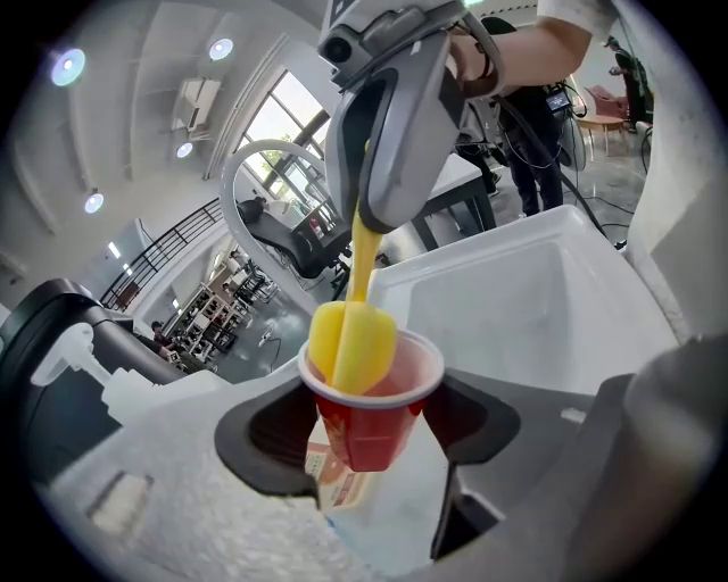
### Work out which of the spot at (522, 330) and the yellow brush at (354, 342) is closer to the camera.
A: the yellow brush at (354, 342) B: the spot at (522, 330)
A: the yellow brush at (354, 342)

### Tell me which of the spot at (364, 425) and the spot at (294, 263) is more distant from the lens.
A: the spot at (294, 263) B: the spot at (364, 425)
A: the spot at (294, 263)

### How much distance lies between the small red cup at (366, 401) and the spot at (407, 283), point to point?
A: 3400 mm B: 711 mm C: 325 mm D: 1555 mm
C: 325 mm

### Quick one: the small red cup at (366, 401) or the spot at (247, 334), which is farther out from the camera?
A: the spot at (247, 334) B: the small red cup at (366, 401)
A: the spot at (247, 334)

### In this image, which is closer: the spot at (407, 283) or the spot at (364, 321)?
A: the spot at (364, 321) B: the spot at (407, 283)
A: the spot at (364, 321)

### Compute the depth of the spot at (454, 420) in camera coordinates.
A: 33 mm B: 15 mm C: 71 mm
C: 71 mm

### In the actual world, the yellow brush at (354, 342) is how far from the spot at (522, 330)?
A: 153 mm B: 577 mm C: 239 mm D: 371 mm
C: 239 mm

